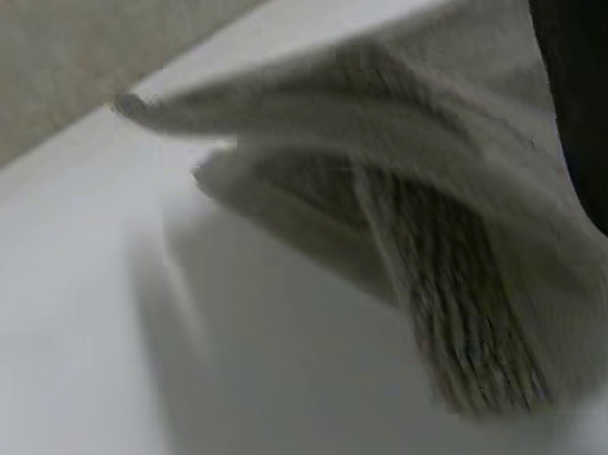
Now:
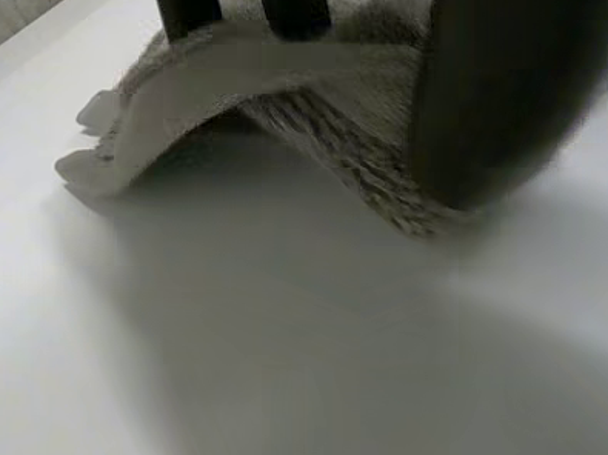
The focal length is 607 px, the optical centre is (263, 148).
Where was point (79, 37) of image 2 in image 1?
out of view
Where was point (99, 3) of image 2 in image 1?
out of view
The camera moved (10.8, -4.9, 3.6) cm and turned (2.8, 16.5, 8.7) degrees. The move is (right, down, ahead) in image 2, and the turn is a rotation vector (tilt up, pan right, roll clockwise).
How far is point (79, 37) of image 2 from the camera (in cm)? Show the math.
Match in image 1: out of view, so can't triangulate
Depth by eye ≈ 41.1 cm
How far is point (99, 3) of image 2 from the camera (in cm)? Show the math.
Match in image 1: out of view, so can't triangulate
Depth by eye ≈ 49.8 cm
